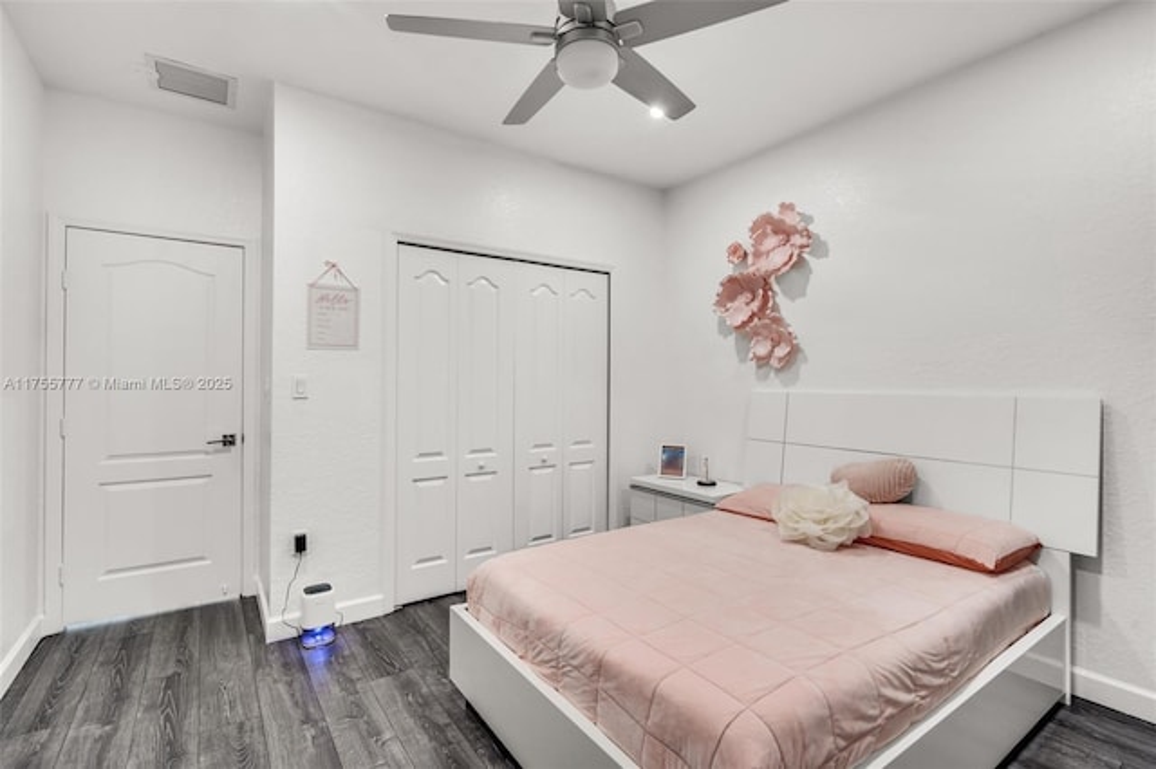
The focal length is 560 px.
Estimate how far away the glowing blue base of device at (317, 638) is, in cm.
273.4
